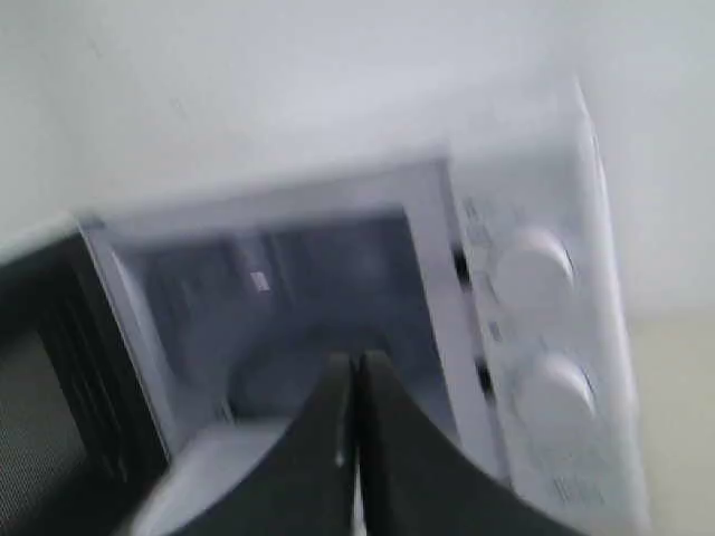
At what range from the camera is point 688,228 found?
61.3cm

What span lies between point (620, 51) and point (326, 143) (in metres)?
0.346

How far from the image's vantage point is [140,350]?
0.488 m

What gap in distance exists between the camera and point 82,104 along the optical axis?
81.4cm

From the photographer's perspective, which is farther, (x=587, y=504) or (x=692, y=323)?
(x=692, y=323)

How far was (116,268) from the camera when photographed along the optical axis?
446 millimetres

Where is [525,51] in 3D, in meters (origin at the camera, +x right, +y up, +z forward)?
(0.184, 0.210, 0.600)

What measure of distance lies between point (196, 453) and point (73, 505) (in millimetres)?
106

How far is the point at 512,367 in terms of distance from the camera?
1.176ft

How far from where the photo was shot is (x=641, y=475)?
0.443m

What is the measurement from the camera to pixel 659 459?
0.465m

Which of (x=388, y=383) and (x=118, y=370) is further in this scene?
(x=118, y=370)

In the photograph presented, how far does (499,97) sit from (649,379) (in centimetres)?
34.2

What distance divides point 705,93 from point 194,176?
2.070 feet

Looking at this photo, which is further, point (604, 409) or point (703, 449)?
point (703, 449)

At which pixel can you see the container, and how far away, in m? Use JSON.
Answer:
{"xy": [213, 481], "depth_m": 0.452}

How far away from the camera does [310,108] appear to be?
2.294 ft

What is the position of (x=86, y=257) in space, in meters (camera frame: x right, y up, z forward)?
(-0.230, -0.010, 0.475)
